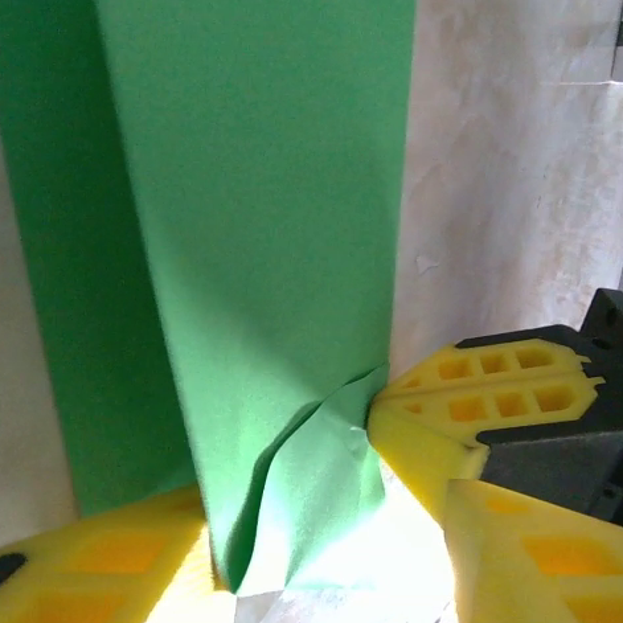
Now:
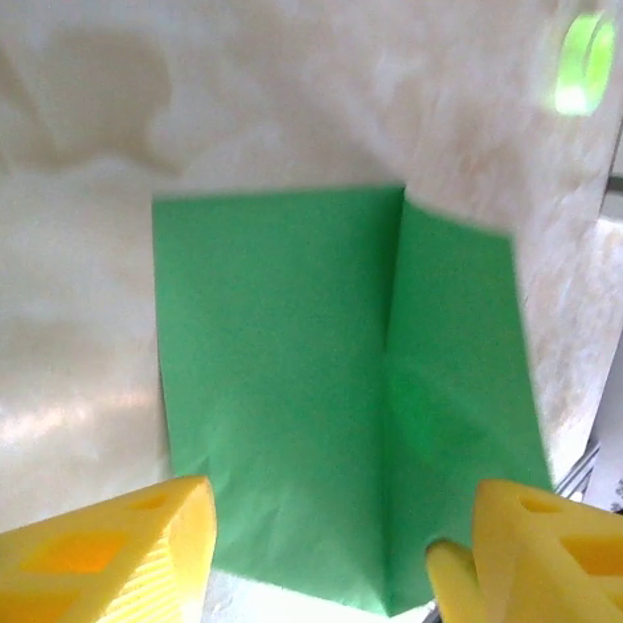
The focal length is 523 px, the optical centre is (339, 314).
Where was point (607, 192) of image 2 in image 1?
[619, 45]
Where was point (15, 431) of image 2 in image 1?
out of view
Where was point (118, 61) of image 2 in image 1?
out of view
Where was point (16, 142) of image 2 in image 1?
out of view
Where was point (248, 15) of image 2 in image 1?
out of view
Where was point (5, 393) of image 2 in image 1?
out of view
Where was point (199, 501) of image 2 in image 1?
on the gripper
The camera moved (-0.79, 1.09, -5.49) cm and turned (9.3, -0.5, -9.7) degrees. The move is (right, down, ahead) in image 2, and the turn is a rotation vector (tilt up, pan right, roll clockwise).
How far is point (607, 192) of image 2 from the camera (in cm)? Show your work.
Match in image 1: (619, 45)
Lens distortion: small
Corrected for the turn = (619, 45) rotated by (-9.3, 0.5, 9.7) degrees = (640, 191)
Shift in x = 640 - 607 = 33 px
Pixels from centre = 640 - 339 = 301 px
Depth = (focal length * move right - pixels from centre * move ahead) / shift = (523 * (-0.79) - 301 * (-5.49)) / 33 = (-413.17 - (-1652.49)) / 33 = 1239.32 / 33 = 37.6 cm
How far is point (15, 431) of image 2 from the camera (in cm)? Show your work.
Match in image 1: out of view, so can't triangulate
Depth ≈ 10.7 cm
